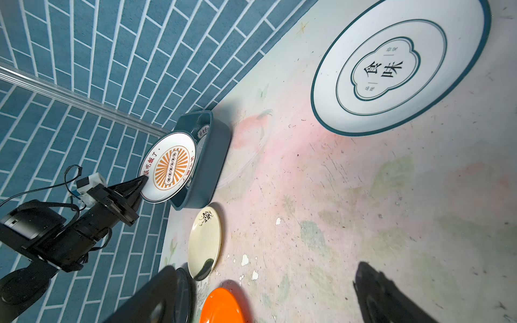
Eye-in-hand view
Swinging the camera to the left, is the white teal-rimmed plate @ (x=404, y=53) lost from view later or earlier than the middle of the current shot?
Earlier
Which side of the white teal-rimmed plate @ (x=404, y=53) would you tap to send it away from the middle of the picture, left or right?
Left
